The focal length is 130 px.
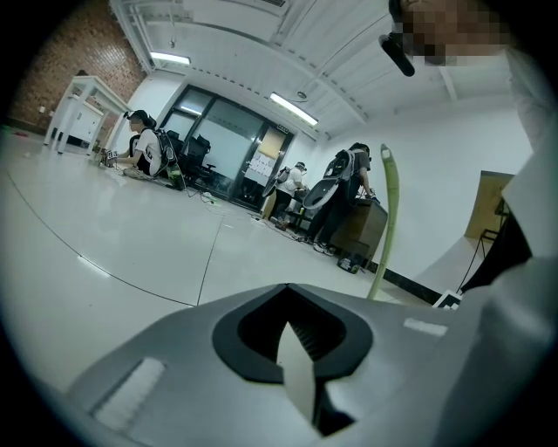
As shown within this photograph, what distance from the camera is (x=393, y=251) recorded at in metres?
1.23

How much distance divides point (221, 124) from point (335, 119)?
2986 mm

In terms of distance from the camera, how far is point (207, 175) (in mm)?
2245

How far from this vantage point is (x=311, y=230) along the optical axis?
1638mm

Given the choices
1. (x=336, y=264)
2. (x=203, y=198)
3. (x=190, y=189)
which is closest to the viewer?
(x=336, y=264)

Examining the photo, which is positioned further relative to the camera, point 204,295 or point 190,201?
point 190,201

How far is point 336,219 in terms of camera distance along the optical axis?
144.2 centimetres

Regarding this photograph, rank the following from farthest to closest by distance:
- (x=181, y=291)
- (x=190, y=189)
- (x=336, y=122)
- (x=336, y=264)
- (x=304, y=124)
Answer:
1. (x=304, y=124)
2. (x=336, y=122)
3. (x=190, y=189)
4. (x=336, y=264)
5. (x=181, y=291)

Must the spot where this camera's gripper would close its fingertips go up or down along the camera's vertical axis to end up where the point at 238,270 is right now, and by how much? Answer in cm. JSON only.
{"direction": "down", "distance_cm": 10.7}

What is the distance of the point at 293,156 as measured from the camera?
350.8 cm

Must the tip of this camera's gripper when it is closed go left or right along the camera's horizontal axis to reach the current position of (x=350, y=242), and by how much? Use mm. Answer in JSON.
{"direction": "right", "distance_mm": 578}

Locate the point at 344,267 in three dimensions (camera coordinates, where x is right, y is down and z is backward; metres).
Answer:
(0.519, 0.392, -0.999)

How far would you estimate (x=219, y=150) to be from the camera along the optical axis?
3014 mm

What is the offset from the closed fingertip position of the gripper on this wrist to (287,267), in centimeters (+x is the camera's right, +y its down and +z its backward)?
(1.5, 16.9, -48.9)

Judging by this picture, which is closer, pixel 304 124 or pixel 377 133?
pixel 377 133

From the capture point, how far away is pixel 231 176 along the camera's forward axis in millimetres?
3253

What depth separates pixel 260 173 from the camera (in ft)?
11.48

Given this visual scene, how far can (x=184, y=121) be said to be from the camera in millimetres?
2481

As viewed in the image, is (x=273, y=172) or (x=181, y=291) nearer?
(x=181, y=291)

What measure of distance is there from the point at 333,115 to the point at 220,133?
2.94 m

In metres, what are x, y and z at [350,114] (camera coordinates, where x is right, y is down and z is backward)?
(1.551, -2.429, -2.333)

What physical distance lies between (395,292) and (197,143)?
369.9 centimetres

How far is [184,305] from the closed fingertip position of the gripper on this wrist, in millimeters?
221

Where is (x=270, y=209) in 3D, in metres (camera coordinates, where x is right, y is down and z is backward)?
(-0.274, -0.251, -3.070)

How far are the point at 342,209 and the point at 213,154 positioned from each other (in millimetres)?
3333

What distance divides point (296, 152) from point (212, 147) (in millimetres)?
2290

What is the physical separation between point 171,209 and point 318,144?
3.99 m
